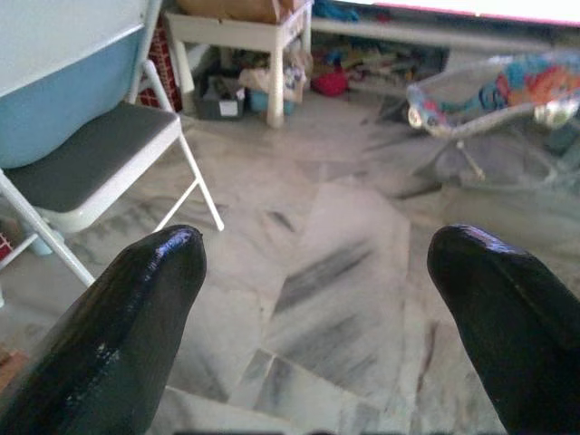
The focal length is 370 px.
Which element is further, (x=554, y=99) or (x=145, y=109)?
(x=554, y=99)

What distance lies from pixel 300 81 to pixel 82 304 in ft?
5.20

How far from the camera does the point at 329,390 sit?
790 mm

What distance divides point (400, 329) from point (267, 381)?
0.34 metres

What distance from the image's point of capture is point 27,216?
577 millimetres

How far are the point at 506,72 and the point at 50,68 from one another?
4.709 ft

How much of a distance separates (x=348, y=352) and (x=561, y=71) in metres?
1.22

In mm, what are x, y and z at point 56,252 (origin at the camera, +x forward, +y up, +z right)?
(620, -60, -400)

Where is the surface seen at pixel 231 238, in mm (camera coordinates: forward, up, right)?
(1084, -64, -179)

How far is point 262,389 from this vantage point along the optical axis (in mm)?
789

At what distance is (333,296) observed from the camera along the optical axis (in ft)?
3.11

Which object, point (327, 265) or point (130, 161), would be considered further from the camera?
point (327, 265)

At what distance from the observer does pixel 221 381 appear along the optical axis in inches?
31.41

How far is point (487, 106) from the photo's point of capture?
1353mm

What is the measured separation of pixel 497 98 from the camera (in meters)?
1.34

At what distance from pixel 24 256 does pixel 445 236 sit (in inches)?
47.23

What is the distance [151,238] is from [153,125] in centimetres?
80.0

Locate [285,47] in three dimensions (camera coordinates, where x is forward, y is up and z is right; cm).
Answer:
(140.4, 64.9, -2.8)

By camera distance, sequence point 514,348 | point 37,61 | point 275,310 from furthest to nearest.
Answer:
point 275,310
point 37,61
point 514,348

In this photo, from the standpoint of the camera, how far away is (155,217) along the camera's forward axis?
1133mm

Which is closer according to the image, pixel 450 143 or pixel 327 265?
pixel 327 265

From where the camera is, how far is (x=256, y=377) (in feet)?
2.64

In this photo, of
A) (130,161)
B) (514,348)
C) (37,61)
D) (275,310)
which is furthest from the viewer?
(275,310)
